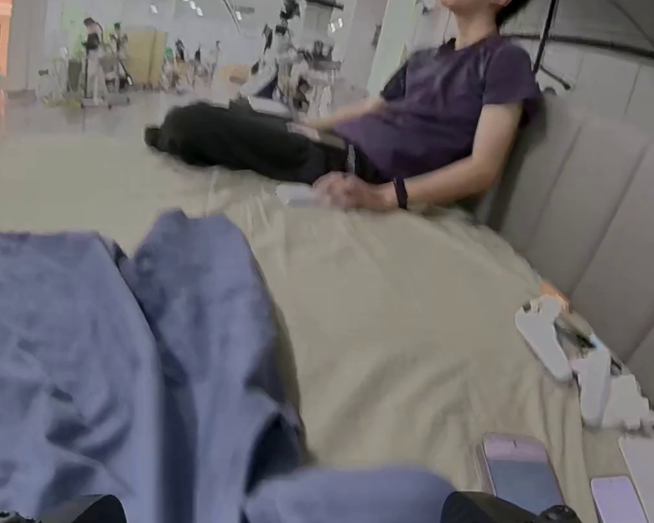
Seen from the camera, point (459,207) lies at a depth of 88.5 cm.
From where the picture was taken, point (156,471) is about 15.8 cm away.
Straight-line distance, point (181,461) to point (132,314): 13.1 cm.
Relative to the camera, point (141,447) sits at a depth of 17.2 cm.
